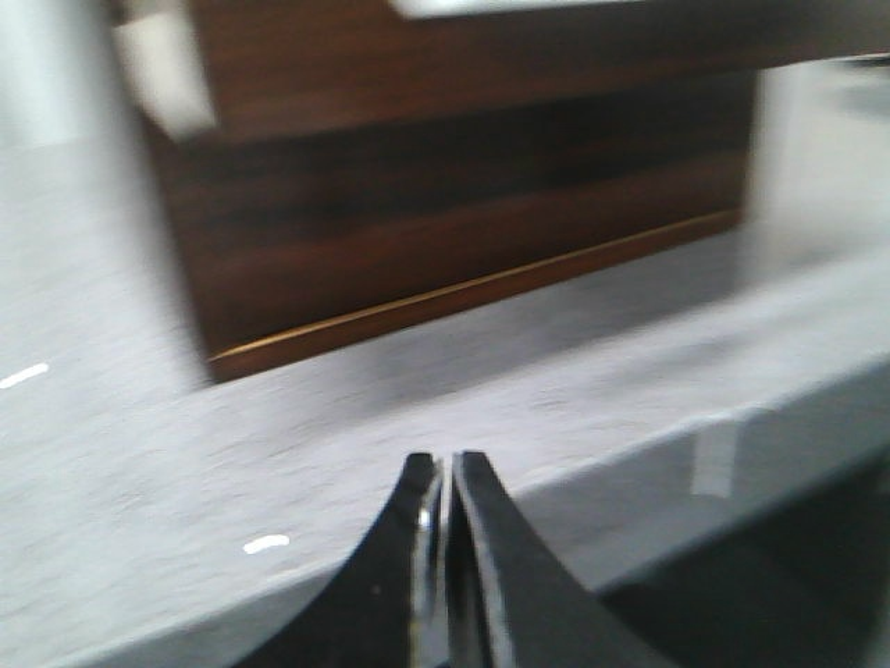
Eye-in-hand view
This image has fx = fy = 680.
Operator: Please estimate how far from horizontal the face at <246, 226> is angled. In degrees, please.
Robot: 88
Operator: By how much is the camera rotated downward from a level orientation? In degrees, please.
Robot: 30
